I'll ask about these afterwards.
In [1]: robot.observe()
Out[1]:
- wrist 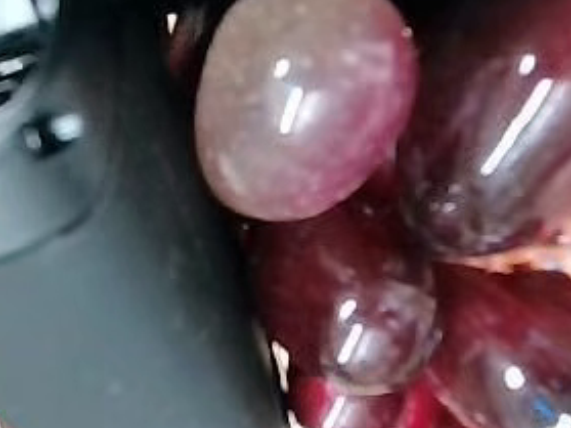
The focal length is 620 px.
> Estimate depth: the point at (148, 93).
~61 mm
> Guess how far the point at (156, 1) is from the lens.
~66 mm
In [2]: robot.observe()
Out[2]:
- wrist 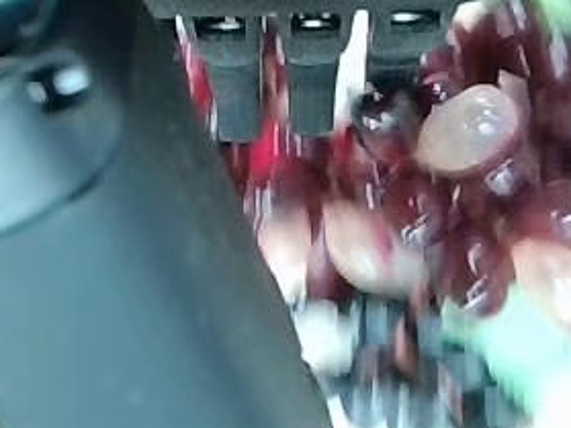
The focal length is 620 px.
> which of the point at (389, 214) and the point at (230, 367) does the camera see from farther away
the point at (389, 214)
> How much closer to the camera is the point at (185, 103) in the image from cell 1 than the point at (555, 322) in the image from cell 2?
132 mm
